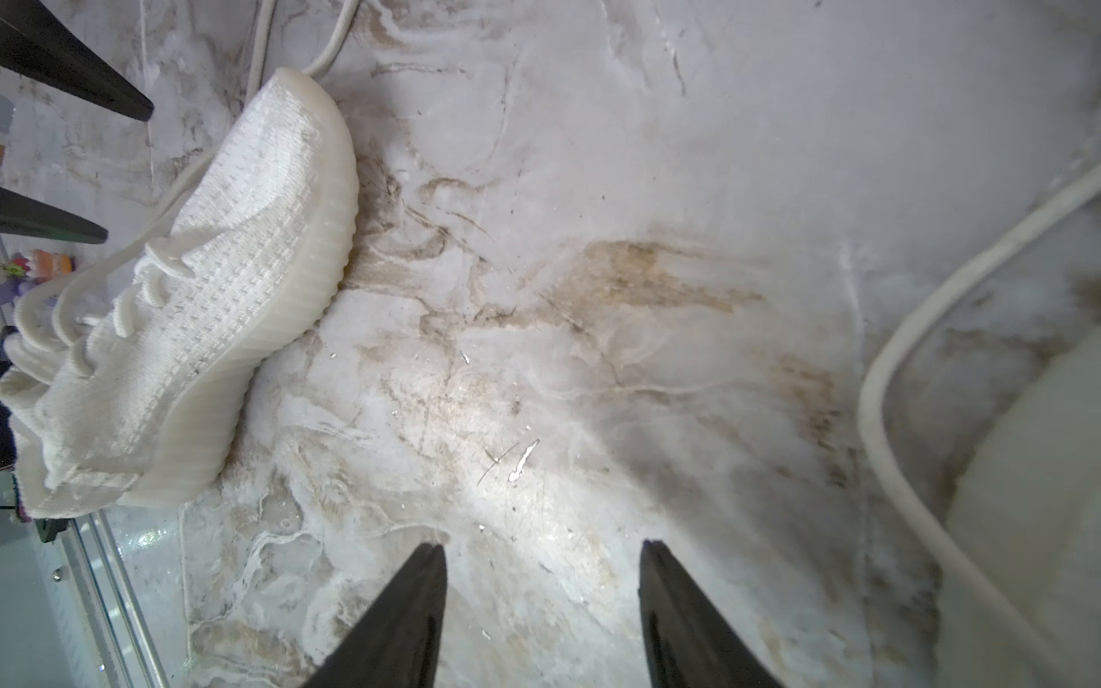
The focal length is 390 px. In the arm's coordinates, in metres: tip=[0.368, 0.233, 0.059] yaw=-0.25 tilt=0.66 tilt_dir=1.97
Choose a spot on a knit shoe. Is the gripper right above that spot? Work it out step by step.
Knit shoe: at (124, 419)
Going straight down, the gripper lands at: (595, 505)
Error right in the picture ~ -0.203 m
Error up in the picture ~ 0.022 m
Picture right, in the arm's axes = (cos(yaw), sin(yaw)) = (cos(-0.25), sin(-0.25)) = (0.969, -0.247)
Picture up, in the arm's axes = (-sin(yaw), cos(yaw)) = (0.247, 0.969)
Move = error right * picture right + error up * picture up = -0.203 * (0.969, -0.247) + 0.022 * (0.247, 0.969) = (-0.191, 0.071) m
Target = tip + move = (0.368, 0.233) + (-0.191, 0.071) = (0.177, 0.304) m
Length of the move = sqrt((-0.191)**2 + 0.071**2) = 0.204 m
Lined up (within 0.02 m)? 0.204 >= 0.02, so no
